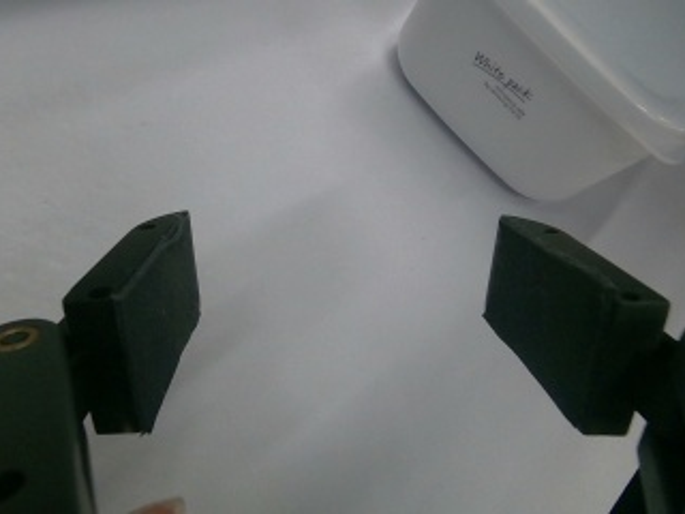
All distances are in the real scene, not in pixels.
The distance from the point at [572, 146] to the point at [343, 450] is 137 mm.
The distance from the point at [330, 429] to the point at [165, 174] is 94 mm.
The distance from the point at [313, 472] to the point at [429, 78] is 161 mm.
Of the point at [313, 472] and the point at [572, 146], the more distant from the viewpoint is the point at [572, 146].
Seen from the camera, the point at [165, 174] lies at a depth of 145 mm.
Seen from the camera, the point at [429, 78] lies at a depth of 200 mm.
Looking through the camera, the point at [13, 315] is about 113 mm away.
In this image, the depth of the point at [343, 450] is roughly 135 mm.
